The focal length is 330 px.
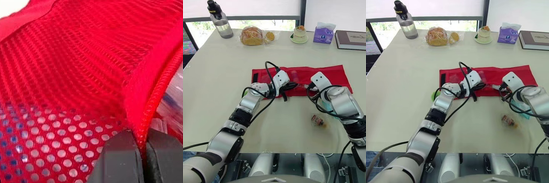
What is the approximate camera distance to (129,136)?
0.086 m

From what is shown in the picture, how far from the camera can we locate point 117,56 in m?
0.149

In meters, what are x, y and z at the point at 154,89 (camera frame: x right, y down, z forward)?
(0.020, -0.001, 0.102)

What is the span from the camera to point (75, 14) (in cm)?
19.5

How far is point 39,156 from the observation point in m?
0.111

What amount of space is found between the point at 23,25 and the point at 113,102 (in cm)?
9.8

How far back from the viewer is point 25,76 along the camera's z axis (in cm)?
15.2

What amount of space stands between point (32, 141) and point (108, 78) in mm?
42

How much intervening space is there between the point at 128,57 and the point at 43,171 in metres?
0.065

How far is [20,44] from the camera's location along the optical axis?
0.180 meters

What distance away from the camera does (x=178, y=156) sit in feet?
0.236

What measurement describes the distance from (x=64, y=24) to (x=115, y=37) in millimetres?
38

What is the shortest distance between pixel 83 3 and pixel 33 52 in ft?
0.176

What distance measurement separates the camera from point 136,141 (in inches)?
3.22

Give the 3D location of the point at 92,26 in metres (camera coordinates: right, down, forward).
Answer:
(0.001, -0.036, 0.181)

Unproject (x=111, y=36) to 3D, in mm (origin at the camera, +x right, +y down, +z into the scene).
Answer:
(10, -27, 167)

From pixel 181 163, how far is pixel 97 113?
56mm

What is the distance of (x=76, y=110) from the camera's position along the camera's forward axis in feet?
0.415
